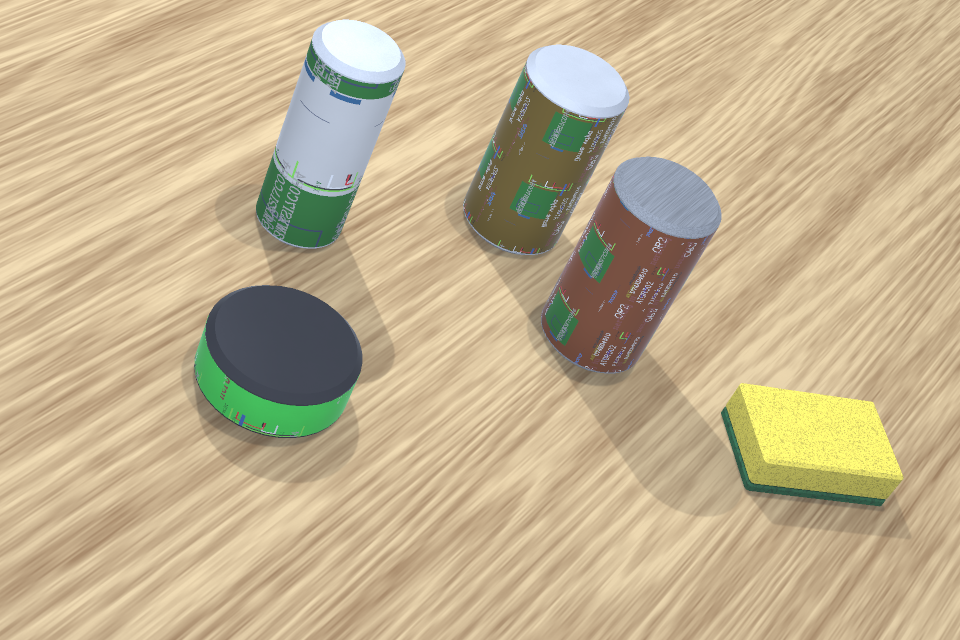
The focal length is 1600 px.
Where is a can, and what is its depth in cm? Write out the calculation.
Location: (630, 264)
Edge pixels: (576, 365), (684, 167)
Size in pixels = √((684 - 576)² + (365 - 167)²) = 226 px
True size ≈ 13.3 cm
Depth = focal length × true size / size in pixels = 1600 × 13.3 / 226 = 94.2 cm
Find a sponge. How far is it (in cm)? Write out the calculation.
Location: (810, 445)
Edge pixels: (728, 435), (893, 454)
Size in pixels = √((893 - 728)² + (454 - 435)²) = 166 px
True size ≈ 9.9 cm
Depth = focal length × true size / size in pixels = 1600 × 9.9 / 166 = 95.4 cm
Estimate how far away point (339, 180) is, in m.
0.909
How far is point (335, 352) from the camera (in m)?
0.847
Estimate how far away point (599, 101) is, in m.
0.940
